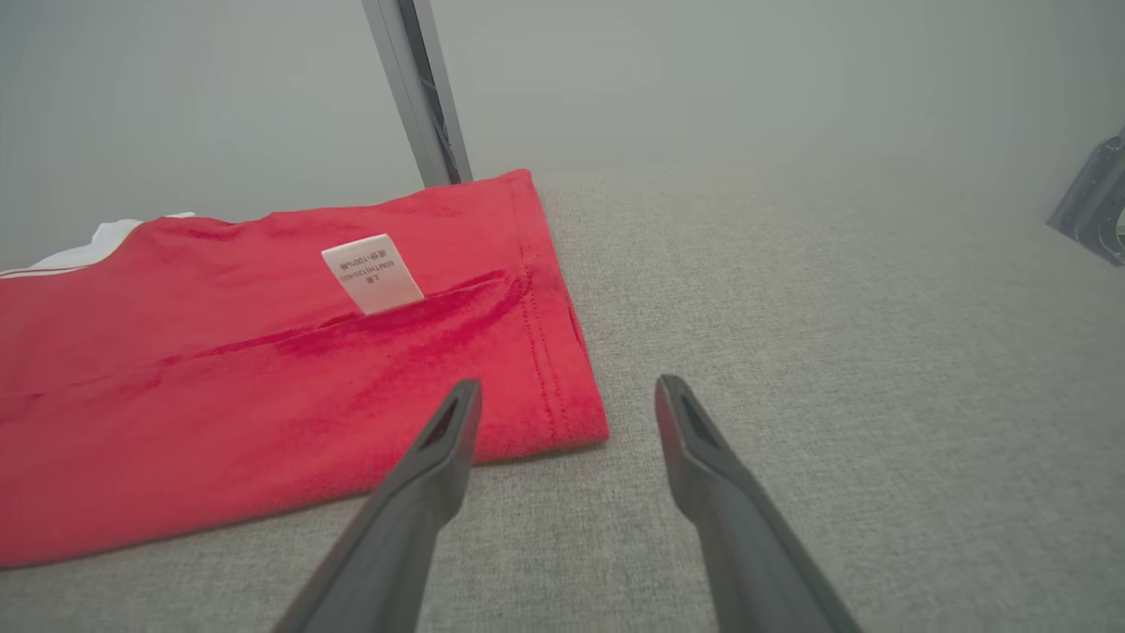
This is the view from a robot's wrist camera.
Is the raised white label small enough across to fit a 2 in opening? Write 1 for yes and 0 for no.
1
